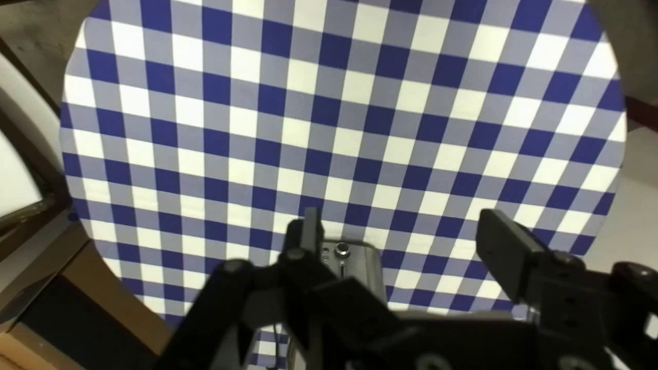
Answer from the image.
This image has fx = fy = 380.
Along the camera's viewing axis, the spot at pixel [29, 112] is 34 inches out.
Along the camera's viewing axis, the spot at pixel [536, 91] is 21 inches out.
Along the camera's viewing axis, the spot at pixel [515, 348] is 3 inches out.
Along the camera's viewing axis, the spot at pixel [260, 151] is 23 inches out.
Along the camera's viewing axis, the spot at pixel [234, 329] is 4 inches out.
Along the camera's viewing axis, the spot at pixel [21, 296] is 38 inches out.
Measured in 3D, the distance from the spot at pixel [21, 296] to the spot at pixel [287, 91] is 37 inches.
